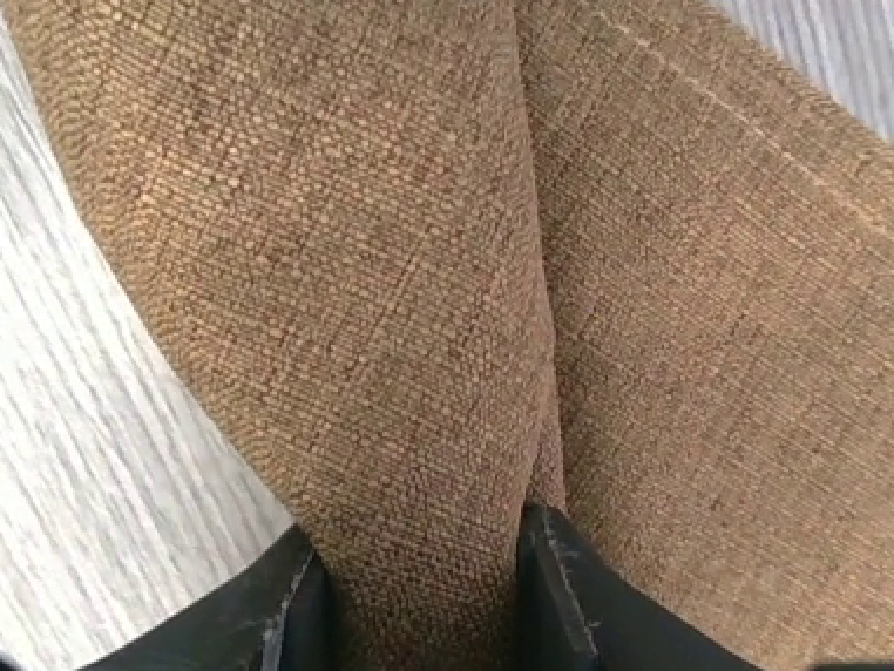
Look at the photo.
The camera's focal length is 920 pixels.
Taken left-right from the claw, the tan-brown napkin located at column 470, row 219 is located 0.4cm right.
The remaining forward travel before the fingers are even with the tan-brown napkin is 0.6cm.
